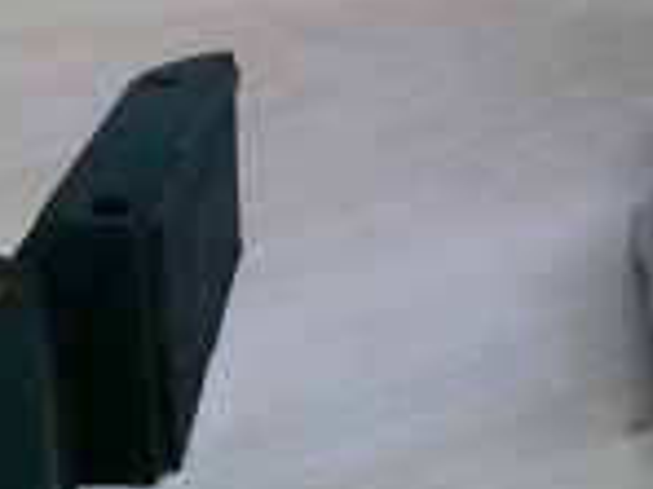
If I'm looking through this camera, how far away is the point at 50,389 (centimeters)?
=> It's 6.7 cm away.
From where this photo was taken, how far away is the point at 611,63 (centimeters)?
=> 23.8 cm, roughly.
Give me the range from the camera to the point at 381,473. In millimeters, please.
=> It's 175 mm away.
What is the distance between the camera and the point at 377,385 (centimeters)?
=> It's about 18.5 cm away.
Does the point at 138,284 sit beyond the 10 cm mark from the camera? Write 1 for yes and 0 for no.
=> 0
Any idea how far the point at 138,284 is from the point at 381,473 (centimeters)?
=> Best guess: 10.7 cm.
